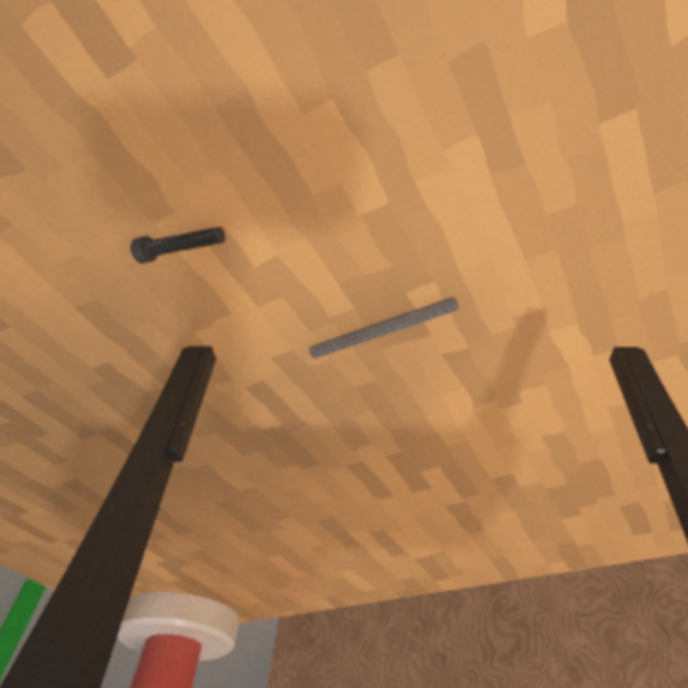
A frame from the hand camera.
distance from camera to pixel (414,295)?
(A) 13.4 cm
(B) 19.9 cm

B

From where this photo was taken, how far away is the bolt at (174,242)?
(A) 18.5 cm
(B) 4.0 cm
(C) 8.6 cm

A

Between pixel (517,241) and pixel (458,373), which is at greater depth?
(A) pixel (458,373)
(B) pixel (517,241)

A

